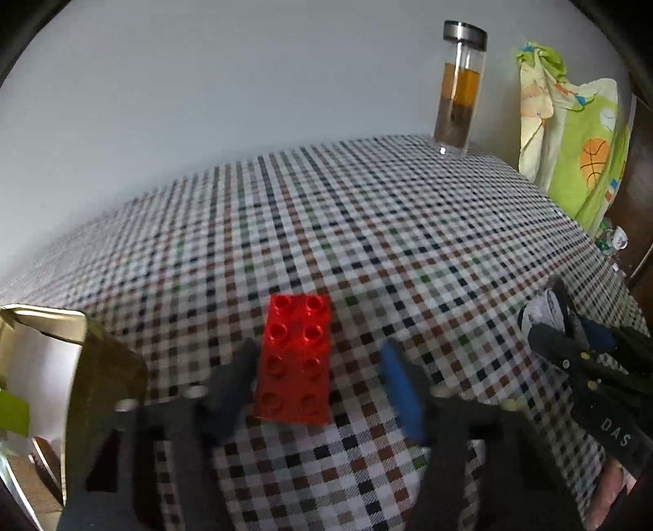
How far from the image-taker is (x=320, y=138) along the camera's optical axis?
0.30m

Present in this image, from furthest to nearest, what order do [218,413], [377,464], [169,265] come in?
1. [169,265]
2. [377,464]
3. [218,413]

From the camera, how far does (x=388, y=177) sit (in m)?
0.24

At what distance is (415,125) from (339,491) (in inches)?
17.45

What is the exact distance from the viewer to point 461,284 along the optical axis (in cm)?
15.2

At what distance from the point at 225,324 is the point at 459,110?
1.251ft

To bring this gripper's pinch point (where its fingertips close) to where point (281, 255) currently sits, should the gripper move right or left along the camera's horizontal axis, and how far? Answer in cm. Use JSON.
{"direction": "left", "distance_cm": 2.6}

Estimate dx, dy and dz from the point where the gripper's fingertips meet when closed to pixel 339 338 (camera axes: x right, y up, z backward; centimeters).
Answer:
(1.1, 0.3, -0.1)

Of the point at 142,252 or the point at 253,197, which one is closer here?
the point at 142,252

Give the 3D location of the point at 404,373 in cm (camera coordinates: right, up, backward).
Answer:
(3.1, -3.5, -8.4)

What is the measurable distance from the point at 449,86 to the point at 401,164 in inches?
6.06

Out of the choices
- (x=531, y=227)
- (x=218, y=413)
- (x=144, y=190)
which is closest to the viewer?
(x=218, y=413)

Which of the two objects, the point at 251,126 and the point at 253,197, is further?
the point at 251,126

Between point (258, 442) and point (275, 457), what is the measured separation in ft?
0.04

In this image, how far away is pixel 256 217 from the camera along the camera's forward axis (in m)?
0.20

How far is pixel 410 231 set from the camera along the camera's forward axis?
0.19 meters

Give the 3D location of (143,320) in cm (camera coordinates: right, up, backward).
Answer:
(-11.9, -2.8, -13.6)

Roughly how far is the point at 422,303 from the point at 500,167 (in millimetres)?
347

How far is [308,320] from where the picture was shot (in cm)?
11.6

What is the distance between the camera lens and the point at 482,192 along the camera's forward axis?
0.24 meters

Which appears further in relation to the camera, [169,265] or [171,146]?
[171,146]

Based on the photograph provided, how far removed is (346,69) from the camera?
23.2cm

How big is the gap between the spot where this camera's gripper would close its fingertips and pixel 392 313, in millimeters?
46

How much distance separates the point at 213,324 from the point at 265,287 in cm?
4.0

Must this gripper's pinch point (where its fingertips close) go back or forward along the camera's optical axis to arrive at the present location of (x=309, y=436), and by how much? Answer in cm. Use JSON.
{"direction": "back", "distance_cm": 3.2}

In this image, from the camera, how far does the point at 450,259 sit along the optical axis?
167 millimetres

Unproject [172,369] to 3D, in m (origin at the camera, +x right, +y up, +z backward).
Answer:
(-0.083, -0.051, -0.117)
